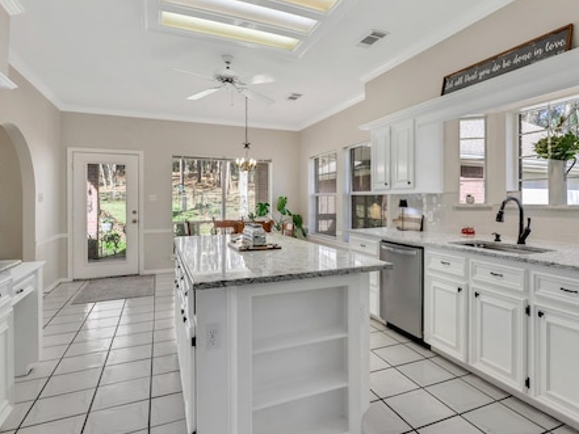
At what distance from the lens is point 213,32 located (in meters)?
3.50

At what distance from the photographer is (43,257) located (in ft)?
17.9

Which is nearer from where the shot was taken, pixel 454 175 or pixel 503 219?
pixel 503 219

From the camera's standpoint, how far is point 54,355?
3398mm

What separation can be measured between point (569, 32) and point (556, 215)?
1.31 m

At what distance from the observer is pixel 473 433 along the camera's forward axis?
6.48 feet

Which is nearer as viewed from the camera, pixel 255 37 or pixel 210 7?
pixel 210 7

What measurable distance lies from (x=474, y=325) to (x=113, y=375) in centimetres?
269

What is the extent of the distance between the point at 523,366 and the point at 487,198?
1.62 m

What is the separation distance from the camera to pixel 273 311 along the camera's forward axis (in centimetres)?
193

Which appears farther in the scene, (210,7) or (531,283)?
(210,7)

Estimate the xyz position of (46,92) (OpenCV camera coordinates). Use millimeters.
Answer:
(-3265, -1716, 5504)

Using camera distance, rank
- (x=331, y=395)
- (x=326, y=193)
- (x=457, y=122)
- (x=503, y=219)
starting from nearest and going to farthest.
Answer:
1. (x=331, y=395)
2. (x=503, y=219)
3. (x=457, y=122)
4. (x=326, y=193)

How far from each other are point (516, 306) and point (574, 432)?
28.3 inches

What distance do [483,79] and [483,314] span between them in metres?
1.93

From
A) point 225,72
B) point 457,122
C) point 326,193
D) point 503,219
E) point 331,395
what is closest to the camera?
point 331,395

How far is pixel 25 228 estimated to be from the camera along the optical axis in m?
5.08

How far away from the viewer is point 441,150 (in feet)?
11.5

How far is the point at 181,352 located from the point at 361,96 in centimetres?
420

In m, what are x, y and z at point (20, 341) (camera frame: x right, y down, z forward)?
(-1.95, 0.92, 3.04)

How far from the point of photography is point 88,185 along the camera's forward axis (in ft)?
21.6

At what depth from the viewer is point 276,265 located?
2.05m

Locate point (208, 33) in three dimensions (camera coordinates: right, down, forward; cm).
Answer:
(-72, -169, 346)
